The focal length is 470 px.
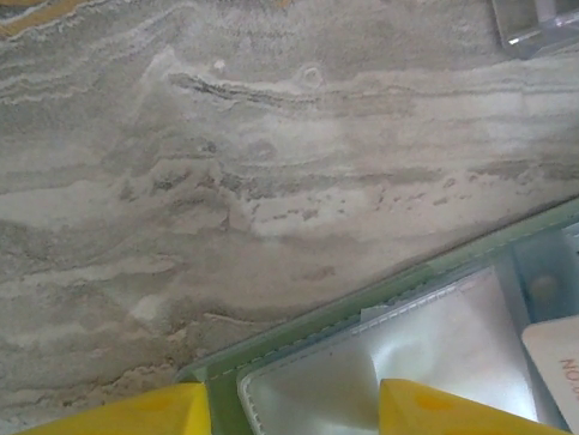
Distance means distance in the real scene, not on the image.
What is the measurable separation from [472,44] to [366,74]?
23 mm

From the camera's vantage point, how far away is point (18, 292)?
0.08m

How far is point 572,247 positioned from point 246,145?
70 mm

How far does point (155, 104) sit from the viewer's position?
84 mm

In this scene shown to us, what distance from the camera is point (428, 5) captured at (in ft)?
0.30

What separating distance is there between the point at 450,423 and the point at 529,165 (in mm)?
59

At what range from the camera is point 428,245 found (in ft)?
0.32

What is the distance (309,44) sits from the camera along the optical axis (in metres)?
0.09

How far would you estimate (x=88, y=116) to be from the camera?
0.08 meters

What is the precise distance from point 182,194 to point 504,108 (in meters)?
0.07

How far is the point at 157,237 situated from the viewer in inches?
3.44

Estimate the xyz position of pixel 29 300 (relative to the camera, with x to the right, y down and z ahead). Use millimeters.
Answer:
(-47, 15, 84)

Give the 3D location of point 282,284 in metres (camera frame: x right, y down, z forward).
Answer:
(-0.001, 0.013, 0.094)

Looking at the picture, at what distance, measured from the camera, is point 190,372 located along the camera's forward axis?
9.2 centimetres

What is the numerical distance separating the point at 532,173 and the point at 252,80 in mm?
63

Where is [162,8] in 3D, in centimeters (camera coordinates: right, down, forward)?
(-2.2, -3.6, 8.2)

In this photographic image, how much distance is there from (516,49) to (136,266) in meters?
0.09

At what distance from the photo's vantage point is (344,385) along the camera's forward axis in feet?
0.31

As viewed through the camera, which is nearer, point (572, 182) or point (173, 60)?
point (173, 60)
